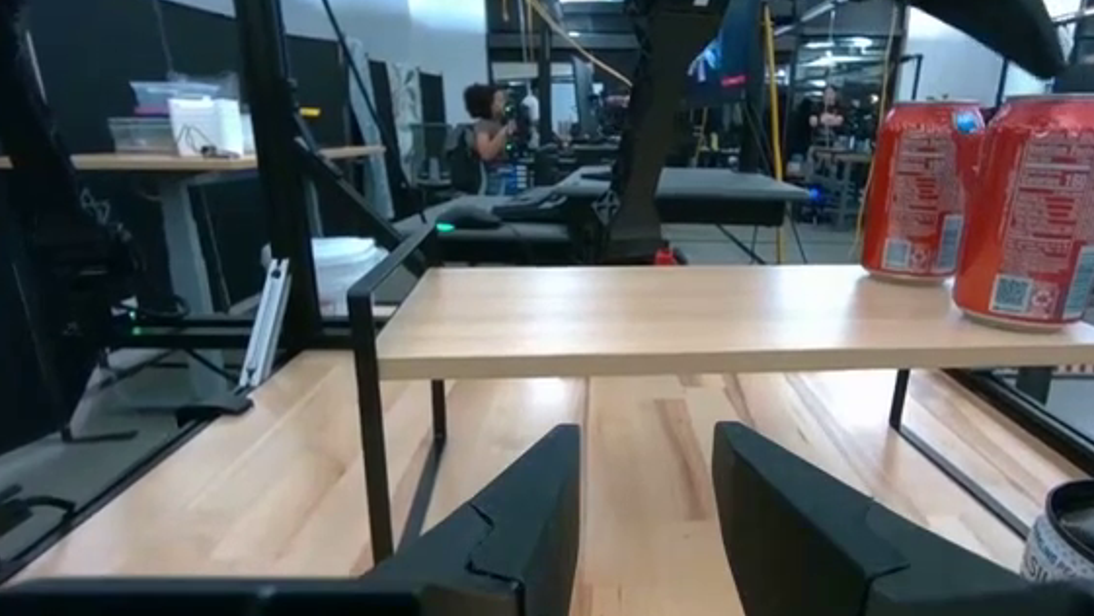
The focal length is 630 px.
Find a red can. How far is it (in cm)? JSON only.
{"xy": [931, 141], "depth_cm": 37.4}
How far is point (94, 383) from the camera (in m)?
2.348
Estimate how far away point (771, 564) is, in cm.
8.1
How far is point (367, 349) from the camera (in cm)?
28.2
